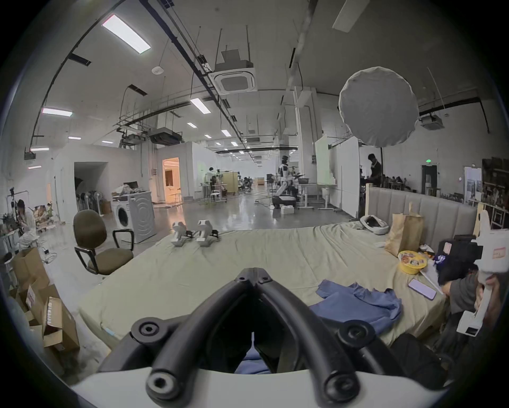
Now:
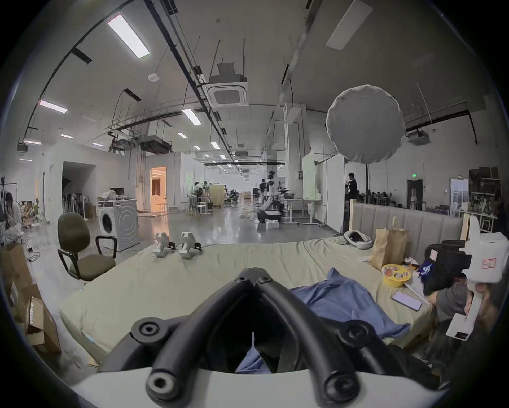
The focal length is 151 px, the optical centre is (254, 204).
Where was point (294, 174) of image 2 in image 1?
[308, 159]
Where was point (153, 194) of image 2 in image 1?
[167, 185]
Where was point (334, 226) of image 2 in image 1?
[349, 212]
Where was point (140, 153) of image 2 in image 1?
[151, 146]
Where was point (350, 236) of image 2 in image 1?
[366, 221]
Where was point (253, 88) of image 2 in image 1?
[261, 73]
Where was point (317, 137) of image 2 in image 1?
[329, 121]
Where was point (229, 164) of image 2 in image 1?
[241, 151]
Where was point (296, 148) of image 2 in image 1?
[309, 132]
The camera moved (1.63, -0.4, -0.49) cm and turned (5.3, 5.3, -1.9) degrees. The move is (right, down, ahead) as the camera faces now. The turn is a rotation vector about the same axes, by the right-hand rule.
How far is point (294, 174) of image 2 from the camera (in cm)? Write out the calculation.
Same point in image 1: (308, 159)
Lens distortion: small
Corrected for the turn = (308, 159) rotated by (-5.3, -5.3, 1.9) degrees = (293, 176)
Parallax in y = 176 - 174 = 2 px, too small to triangulate
Estimated depth ≈ 612.8 cm
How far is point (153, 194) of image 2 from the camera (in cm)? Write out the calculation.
Same point in image 1: (167, 185)
Lens distortion: too large to triangulate
Estimated depth ≈ 647.9 cm
